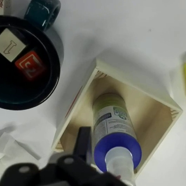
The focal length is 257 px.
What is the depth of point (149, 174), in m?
0.46
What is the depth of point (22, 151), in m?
0.41
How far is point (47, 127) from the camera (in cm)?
41.1
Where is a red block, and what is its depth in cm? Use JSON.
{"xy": [30, 65], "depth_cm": 32.4}
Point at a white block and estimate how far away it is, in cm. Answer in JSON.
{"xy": [8, 44], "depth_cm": 31.1}
